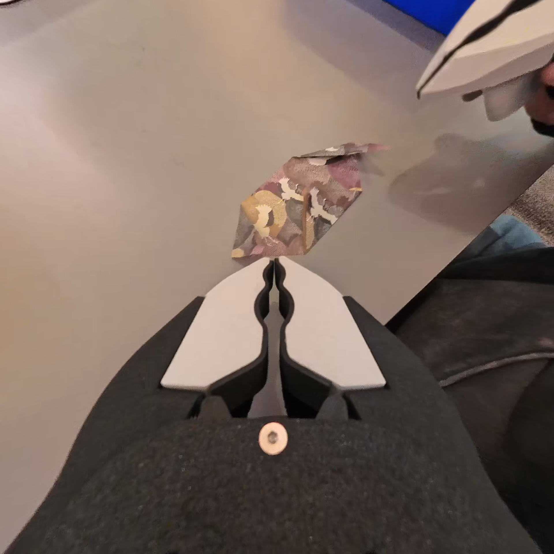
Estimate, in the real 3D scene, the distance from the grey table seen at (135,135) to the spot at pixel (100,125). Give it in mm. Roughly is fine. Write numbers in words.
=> thirty-nine millimetres
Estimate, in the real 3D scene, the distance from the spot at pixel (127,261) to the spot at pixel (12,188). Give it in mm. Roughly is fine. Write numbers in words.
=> one hundred thirty-seven millimetres
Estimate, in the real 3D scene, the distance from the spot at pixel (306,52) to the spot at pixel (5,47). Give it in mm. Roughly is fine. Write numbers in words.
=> three hundred forty-one millimetres
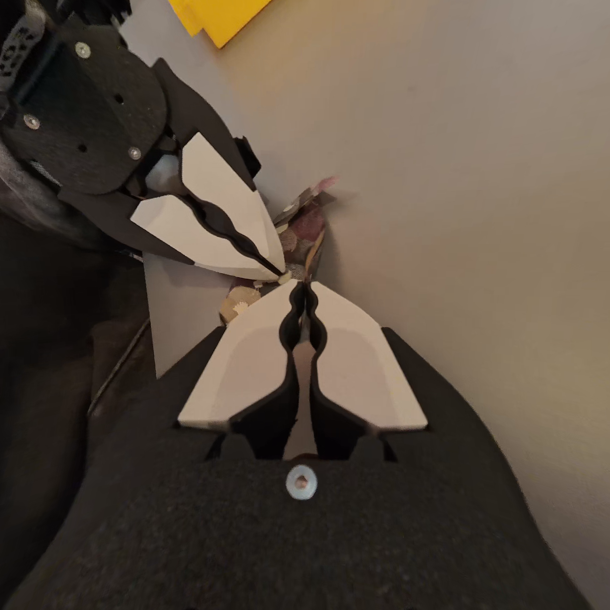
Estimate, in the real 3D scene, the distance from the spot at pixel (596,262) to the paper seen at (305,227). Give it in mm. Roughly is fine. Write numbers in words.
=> one hundred fifty-seven millimetres
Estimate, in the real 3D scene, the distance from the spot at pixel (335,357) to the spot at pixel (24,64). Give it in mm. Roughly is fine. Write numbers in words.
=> one hundred eighty-one millimetres
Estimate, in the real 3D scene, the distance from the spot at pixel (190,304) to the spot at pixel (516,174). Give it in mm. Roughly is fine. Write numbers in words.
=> two hundred thirty-nine millimetres
